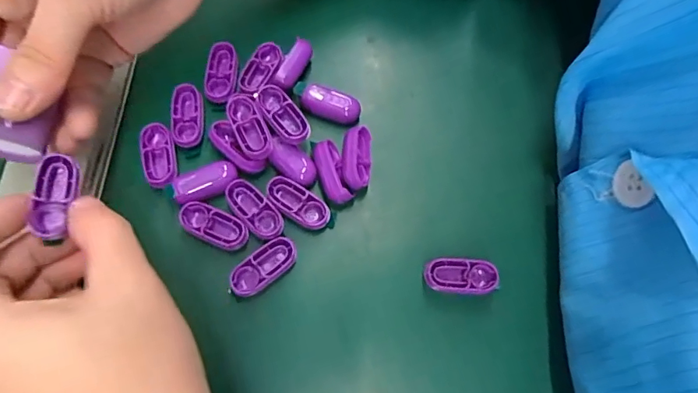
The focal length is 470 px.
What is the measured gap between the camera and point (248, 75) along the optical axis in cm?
25.5

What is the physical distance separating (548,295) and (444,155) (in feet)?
0.349

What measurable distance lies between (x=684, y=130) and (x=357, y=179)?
0.136m

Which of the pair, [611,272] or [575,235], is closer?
[611,272]

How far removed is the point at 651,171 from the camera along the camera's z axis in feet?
0.557

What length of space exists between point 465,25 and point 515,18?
2.9 centimetres

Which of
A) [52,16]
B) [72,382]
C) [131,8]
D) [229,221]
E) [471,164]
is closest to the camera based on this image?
[72,382]

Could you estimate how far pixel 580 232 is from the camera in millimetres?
205

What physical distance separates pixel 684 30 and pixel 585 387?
0.139m

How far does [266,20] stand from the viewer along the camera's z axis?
286 millimetres

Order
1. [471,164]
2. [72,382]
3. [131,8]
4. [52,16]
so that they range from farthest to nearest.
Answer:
[471,164] > [131,8] > [52,16] > [72,382]

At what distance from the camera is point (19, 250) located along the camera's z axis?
18.2cm

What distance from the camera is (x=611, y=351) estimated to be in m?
0.169

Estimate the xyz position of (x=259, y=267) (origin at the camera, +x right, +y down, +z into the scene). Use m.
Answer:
(-0.042, 0.033, 0.217)

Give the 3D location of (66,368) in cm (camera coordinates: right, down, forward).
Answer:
(-8.3, 5.1, 13.7)

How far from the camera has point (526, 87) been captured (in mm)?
273

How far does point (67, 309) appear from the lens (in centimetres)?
14.7

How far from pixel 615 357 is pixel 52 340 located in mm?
187

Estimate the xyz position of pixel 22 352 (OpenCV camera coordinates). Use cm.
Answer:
(-9.5, 4.5, 13.6)

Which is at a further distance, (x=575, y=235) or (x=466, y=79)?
(x=466, y=79)

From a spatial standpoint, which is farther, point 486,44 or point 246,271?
point 486,44

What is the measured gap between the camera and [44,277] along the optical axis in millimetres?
193
